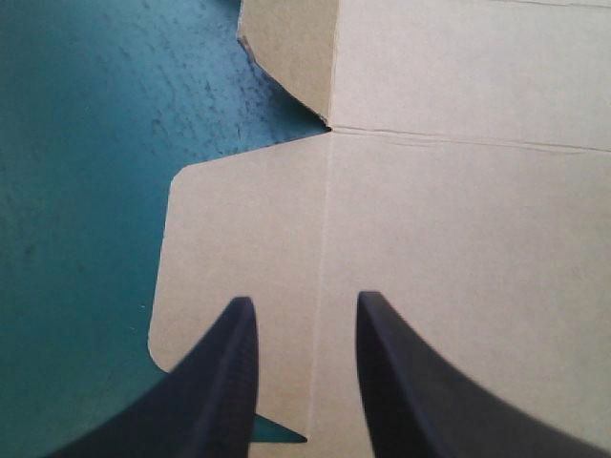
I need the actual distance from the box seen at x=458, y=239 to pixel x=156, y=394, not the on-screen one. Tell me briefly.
roughly 24.4cm
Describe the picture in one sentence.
Two dark gripper fingers reach over a flattened piece of creased cardboard with flaps, lying on a blue-green surface.
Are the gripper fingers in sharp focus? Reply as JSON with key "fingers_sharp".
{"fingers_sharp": false}
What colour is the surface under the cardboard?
The surface is a dark blue-green.
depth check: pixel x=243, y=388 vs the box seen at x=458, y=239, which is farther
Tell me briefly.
The box seen at x=458, y=239 is further away.
